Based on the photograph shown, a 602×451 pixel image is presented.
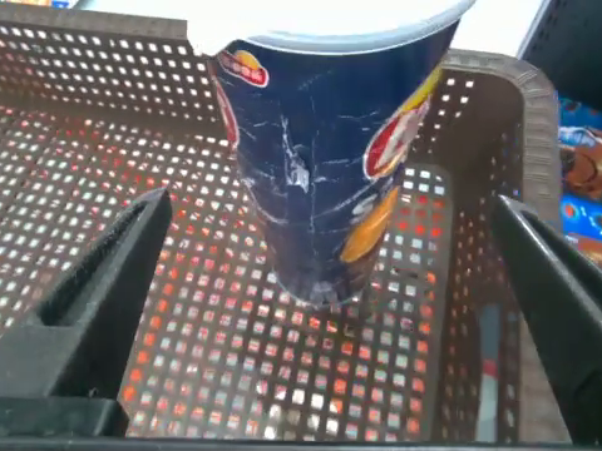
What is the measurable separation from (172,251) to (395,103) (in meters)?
0.217

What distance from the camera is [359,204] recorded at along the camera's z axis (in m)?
0.137

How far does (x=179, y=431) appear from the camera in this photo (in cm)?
22.8

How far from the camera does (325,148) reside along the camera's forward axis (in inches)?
4.21

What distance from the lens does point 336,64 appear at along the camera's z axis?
8.2cm

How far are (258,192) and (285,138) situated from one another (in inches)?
1.49

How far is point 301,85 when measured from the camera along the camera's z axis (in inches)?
3.47

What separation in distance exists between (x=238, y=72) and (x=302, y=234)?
2.99 inches

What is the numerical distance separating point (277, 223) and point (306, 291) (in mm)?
85

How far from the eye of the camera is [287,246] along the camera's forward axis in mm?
172

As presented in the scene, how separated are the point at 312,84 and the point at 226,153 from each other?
0.234 meters

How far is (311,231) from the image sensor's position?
0.151 metres

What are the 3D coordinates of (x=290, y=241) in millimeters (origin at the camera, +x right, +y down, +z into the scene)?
(-4, 6, 167)

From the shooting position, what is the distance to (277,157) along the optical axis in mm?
114

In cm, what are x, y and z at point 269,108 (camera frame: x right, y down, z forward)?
(-0.8, -2.8, 9.7)

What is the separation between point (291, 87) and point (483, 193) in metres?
0.193

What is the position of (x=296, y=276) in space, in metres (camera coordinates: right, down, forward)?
(-0.002, 0.026, 0.210)

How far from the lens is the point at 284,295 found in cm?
26.1
